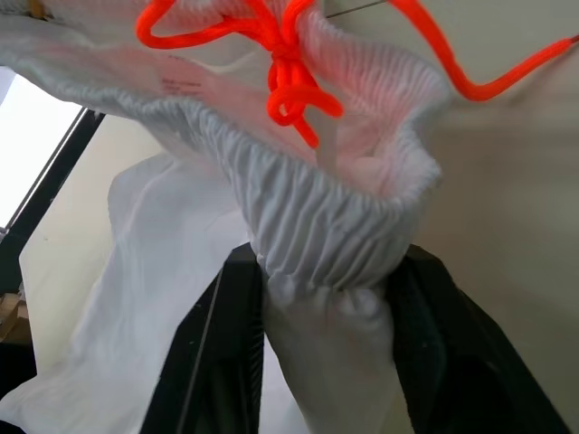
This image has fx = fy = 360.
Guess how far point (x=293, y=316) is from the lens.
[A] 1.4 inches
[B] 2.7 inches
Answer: [B] 2.7 inches
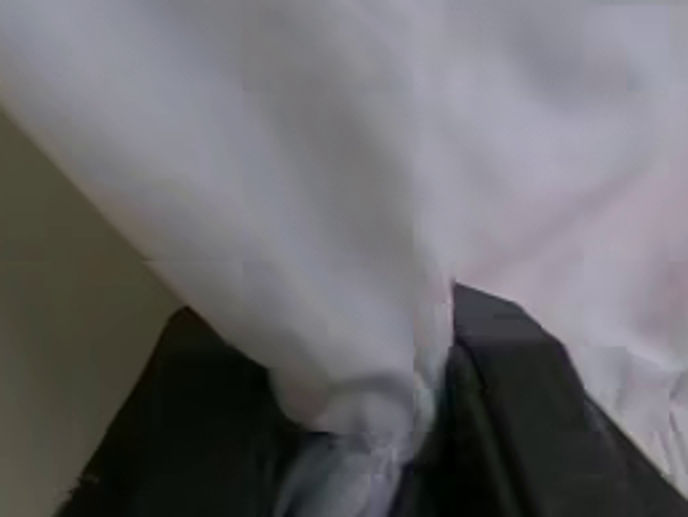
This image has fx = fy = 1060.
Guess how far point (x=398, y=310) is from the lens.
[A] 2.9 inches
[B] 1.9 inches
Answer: [A] 2.9 inches
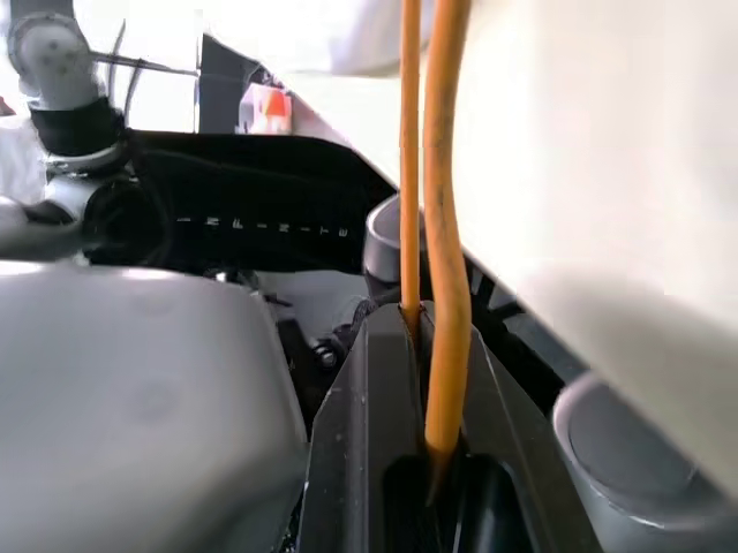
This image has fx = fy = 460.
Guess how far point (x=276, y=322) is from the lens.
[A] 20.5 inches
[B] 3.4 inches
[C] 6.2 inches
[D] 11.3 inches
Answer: [D] 11.3 inches
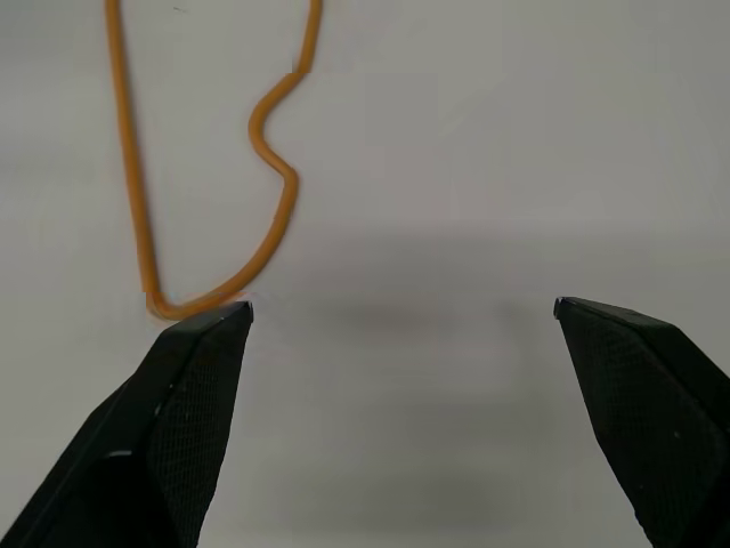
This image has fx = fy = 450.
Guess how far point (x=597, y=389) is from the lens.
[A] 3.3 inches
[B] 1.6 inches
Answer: [A] 3.3 inches
